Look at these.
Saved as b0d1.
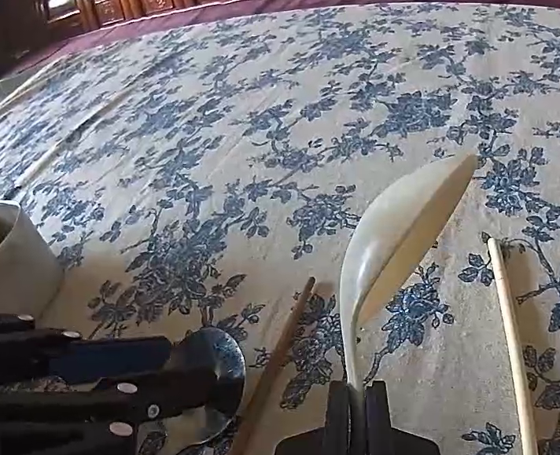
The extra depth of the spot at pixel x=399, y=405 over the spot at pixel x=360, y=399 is 5.9 cm.
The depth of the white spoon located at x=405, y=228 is 12.7 cm.
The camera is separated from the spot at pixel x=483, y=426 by 15.6 cm.
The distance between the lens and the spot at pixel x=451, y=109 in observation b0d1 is 32.6 cm.
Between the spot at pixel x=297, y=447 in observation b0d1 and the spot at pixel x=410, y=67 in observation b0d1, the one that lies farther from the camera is the spot at pixel x=410, y=67 in observation b0d1.
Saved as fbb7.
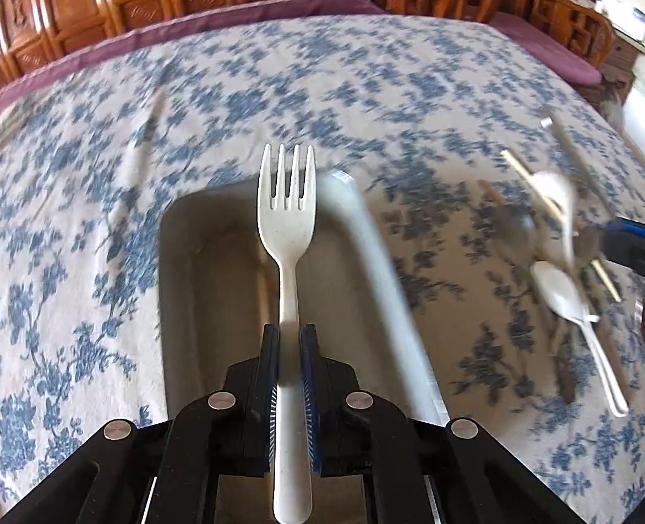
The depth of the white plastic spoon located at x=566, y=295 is 20.9 cm.
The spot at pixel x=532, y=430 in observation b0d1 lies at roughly 14.6 cm from the camera.
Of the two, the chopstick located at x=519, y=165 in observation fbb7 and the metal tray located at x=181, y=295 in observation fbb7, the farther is the chopstick.
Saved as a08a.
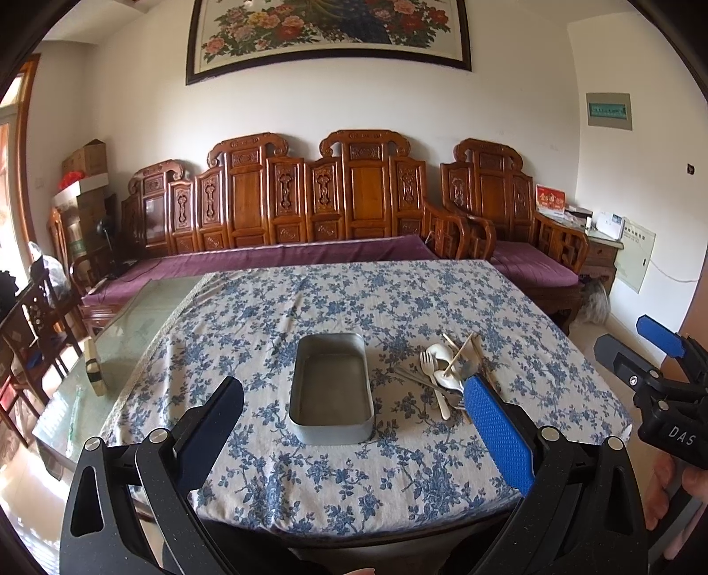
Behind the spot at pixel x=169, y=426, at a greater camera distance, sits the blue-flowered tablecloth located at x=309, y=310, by 34.0 cm.
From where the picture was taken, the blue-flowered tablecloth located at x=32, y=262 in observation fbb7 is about 22.5 cm away.
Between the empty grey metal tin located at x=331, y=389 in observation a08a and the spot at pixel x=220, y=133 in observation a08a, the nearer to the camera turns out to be the empty grey metal tin located at x=331, y=389 in observation a08a.
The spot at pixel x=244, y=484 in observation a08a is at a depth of 29.7 cm.
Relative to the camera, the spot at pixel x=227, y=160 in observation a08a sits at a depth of 135.2 cm.
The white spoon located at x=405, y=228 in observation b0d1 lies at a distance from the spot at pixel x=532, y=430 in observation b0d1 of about 9.4 cm.
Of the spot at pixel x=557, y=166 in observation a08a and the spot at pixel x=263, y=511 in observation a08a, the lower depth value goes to the spot at pixel x=263, y=511 in observation a08a.
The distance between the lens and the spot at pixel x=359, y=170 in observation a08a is 142.6 cm.
